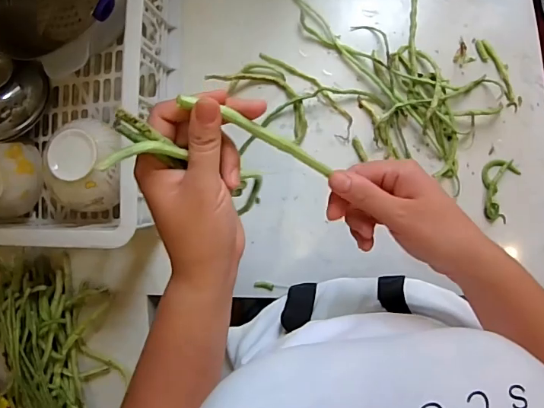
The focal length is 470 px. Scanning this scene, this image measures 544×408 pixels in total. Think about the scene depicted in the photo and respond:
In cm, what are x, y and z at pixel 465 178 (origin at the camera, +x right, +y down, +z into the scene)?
(24.7, -3.4, 56.0)

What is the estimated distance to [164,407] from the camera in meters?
0.329

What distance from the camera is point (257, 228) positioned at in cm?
60.6

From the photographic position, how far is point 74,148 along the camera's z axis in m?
0.490

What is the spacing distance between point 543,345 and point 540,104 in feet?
1.187

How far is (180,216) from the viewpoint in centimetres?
29.8

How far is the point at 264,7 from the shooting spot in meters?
0.600

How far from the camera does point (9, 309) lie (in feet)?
1.848

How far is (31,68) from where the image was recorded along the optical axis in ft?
1.837

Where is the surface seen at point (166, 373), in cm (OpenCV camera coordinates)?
(-8.0, 12.8, 33.1)

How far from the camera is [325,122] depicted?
587 millimetres

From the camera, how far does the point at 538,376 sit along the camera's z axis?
0.234 meters

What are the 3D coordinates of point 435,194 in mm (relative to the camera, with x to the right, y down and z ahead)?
(123, -7, 339)

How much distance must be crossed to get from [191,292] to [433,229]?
18.2 centimetres
